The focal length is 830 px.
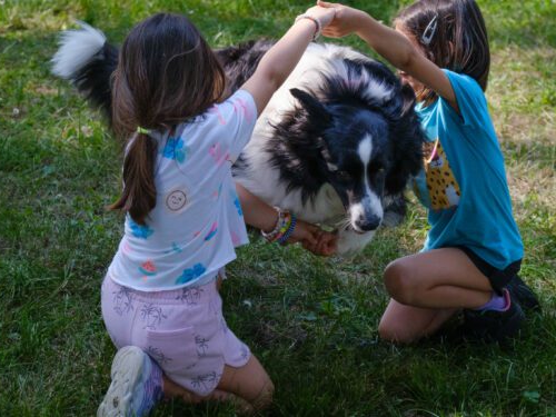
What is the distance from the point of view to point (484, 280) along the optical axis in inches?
115

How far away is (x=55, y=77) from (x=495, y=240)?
10.1 ft

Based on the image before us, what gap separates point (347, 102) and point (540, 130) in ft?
7.19

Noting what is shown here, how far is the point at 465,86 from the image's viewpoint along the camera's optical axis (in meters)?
2.65

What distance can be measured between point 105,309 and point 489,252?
1332 millimetres

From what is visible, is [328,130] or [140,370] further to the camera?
[328,130]

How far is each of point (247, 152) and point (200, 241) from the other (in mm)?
778

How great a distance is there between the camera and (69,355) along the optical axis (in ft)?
9.20

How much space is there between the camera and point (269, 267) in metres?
3.50

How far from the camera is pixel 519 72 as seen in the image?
211 inches

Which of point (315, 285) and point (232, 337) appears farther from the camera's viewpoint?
point (315, 285)

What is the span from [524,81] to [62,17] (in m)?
3.18

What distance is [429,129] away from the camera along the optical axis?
9.61 ft

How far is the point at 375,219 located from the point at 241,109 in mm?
667

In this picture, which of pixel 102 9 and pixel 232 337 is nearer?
pixel 232 337

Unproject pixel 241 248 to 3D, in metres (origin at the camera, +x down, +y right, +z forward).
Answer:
(0.17, -0.15, 3.56)

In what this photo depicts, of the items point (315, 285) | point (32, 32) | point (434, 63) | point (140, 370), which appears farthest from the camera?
point (32, 32)

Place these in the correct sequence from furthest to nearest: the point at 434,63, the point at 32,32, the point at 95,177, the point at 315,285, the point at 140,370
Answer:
the point at 32,32 → the point at 95,177 → the point at 315,285 → the point at 434,63 → the point at 140,370

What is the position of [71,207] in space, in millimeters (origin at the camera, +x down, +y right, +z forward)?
(-5, -937, 3815)

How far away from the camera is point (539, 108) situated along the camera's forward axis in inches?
192

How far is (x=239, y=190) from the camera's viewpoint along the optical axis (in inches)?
116

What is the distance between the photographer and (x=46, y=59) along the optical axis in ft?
17.1

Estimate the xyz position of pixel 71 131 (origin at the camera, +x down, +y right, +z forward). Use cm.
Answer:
(-40, -108, 438)
